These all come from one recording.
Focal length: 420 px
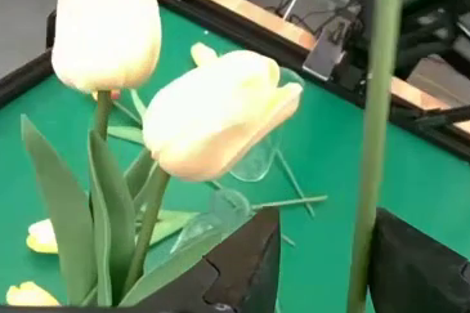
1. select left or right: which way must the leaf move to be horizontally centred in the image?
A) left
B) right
B)
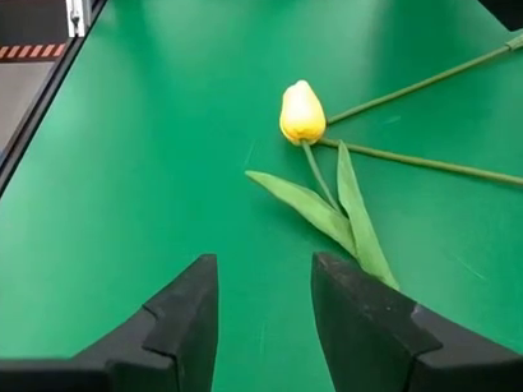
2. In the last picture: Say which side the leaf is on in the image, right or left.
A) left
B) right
B)
